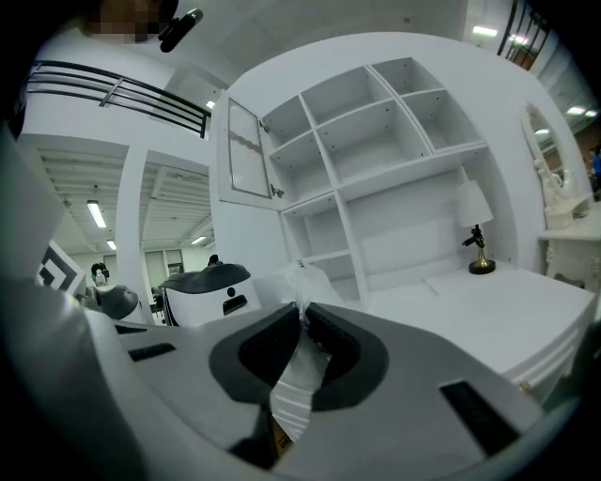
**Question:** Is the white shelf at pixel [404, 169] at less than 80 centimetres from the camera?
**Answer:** yes

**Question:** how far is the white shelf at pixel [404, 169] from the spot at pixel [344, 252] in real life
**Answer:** 40.7 centimetres

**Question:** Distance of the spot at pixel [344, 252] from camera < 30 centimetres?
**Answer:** no

